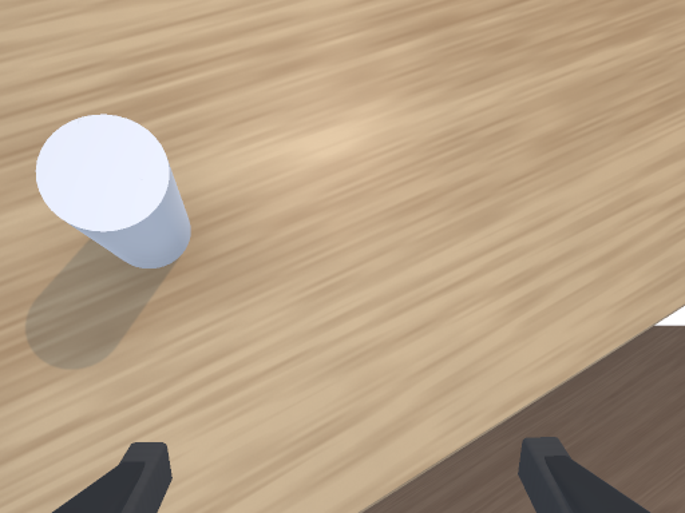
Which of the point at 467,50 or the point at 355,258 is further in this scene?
the point at 467,50

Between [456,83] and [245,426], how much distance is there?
0.709ft

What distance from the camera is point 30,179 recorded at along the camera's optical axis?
20.5cm

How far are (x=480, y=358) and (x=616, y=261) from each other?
10.7cm

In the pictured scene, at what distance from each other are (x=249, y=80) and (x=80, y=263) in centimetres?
12.0

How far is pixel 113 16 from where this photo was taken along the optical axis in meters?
0.23

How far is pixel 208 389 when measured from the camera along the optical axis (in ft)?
0.69

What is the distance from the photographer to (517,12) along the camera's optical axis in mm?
285

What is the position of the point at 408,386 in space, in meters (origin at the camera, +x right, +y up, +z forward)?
(0.033, -0.065, 0.232)

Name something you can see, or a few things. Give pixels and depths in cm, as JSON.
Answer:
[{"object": "cylinder", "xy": [115, 189], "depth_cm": 13.5}]

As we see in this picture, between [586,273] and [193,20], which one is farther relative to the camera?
[586,273]

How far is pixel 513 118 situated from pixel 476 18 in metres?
0.07

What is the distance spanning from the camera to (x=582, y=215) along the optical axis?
0.27 meters

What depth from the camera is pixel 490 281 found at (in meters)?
0.25

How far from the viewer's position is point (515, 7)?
28.5 centimetres

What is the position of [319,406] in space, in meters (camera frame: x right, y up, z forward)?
(-0.011, -0.072, 0.220)

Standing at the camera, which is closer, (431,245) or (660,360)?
(431,245)

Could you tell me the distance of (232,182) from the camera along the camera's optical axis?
22.7 cm
